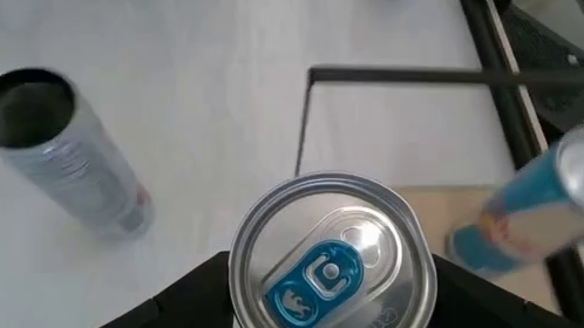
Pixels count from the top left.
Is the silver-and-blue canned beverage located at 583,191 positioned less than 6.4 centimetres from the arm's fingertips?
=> nope
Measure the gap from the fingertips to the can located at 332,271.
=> 2.0 centimetres
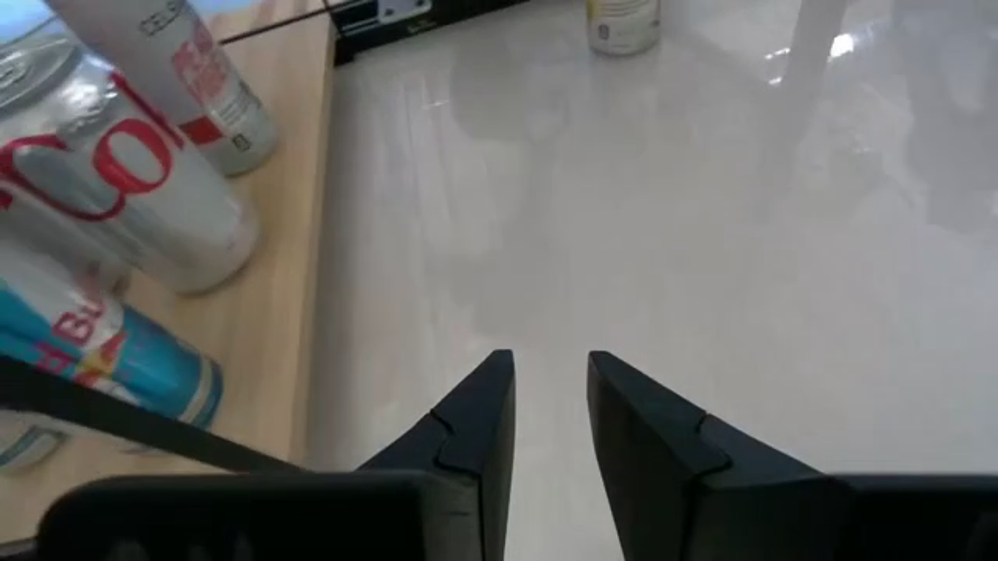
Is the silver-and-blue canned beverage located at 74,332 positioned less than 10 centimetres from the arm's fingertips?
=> nope
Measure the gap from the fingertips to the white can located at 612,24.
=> 34.6 centimetres
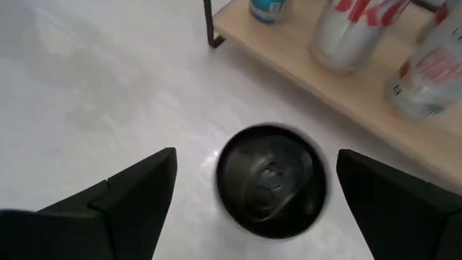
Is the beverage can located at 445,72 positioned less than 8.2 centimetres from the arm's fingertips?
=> nope
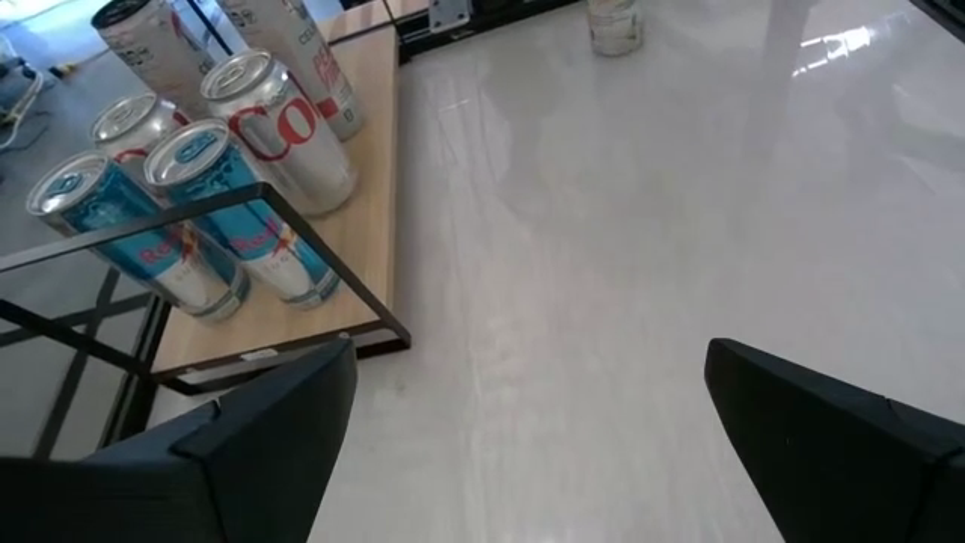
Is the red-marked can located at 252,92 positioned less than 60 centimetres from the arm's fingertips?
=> yep
